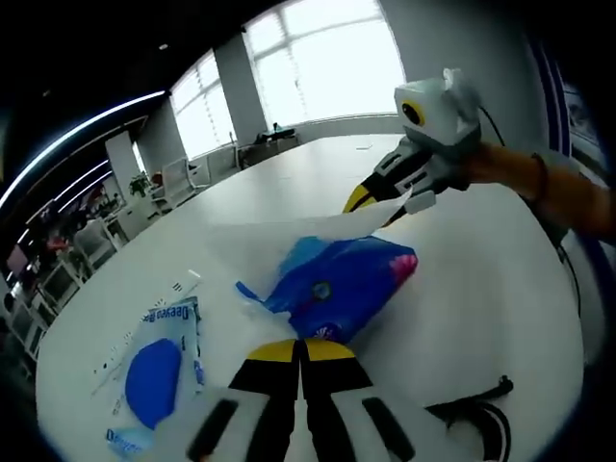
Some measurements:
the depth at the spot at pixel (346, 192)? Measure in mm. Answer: Approximately 431 millimetres.
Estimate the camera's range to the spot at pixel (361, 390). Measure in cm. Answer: Approximately 5.9 centimetres.
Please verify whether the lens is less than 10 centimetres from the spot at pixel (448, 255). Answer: Nope.
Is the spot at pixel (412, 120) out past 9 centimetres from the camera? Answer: Yep.
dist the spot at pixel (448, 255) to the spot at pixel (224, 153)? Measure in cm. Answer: Approximately 235.3 centimetres.
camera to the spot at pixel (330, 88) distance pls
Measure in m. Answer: Approximately 1.654 metres.
